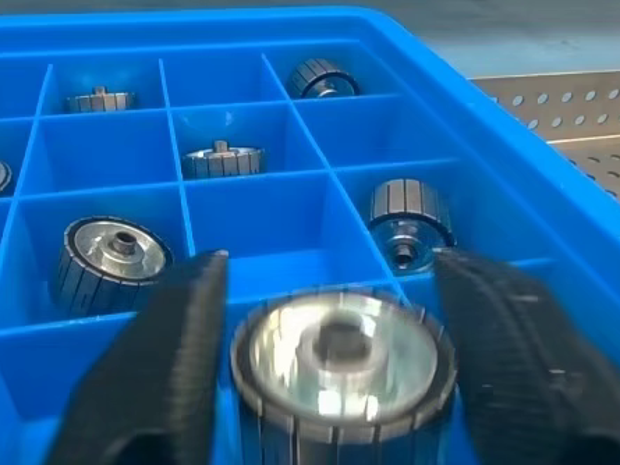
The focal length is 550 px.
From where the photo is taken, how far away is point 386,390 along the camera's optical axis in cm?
8.8

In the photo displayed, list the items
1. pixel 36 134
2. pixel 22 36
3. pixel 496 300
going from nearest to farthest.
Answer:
1. pixel 496 300
2. pixel 36 134
3. pixel 22 36

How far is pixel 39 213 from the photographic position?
16.8 cm

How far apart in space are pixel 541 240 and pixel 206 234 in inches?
4.23

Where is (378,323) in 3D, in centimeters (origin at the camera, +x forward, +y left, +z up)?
(9.9, -1.2, -1.6)

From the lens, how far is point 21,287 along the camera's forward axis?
0.503 ft

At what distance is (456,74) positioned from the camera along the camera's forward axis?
0.226 meters

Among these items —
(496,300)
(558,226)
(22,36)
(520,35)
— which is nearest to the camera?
(496,300)

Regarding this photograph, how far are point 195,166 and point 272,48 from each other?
0.093 metres

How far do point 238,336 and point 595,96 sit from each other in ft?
0.951

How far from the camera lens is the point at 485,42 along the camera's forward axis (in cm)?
42.8

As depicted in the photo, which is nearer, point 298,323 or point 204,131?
point 298,323

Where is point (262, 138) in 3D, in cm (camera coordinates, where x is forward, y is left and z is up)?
(23.1, 2.0, 4.0)

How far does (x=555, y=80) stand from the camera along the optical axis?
29.2cm

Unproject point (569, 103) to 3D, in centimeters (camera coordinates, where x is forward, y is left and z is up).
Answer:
(30.6, -14.3, 7.1)

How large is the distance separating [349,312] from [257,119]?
0.148 metres

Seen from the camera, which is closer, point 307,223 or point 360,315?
point 360,315

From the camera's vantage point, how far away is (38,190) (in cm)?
18.7

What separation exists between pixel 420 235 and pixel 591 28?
39.8 cm

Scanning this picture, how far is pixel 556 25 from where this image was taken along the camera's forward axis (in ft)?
1.556

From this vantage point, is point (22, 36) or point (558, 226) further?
point (22, 36)

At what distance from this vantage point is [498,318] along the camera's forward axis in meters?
0.081

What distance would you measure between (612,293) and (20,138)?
0.210m
